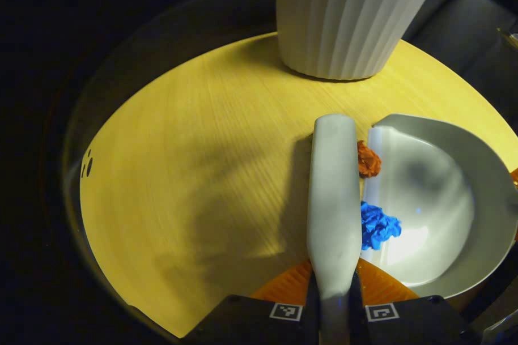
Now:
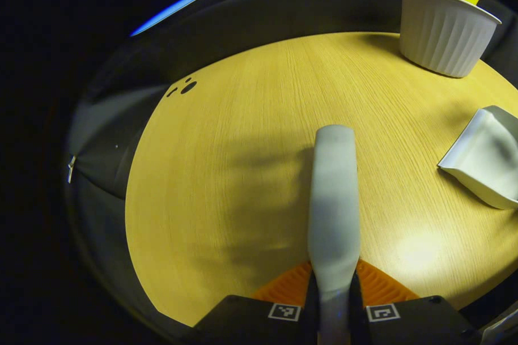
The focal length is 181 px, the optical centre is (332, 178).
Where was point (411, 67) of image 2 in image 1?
[291, 83]
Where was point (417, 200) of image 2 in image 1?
hidden
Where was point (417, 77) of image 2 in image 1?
[297, 99]
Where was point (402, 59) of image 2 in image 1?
[280, 72]
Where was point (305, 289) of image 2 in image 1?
on the gripper
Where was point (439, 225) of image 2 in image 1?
hidden
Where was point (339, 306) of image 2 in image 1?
on the gripper
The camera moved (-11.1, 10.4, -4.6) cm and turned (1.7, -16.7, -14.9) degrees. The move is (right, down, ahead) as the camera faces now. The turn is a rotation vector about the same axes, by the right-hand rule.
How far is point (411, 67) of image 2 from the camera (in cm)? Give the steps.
Same point in image 1: (291, 83)
Lens distortion: too large to triangulate
Depth by eye ≈ 27.3 cm
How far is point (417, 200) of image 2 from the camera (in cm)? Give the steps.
Same point in image 1: hidden, so can't triangulate
Depth by eye ≈ 18.3 cm
